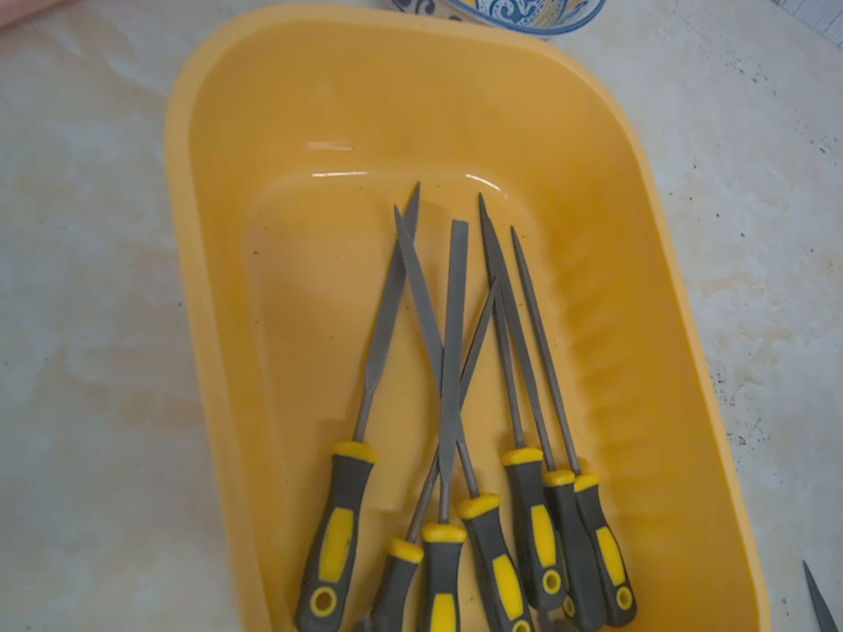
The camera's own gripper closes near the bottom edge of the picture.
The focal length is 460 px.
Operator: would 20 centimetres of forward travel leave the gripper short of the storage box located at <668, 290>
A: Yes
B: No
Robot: B
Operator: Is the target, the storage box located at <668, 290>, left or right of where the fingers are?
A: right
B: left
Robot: A
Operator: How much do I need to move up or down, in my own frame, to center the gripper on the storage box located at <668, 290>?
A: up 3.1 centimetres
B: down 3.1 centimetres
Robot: A
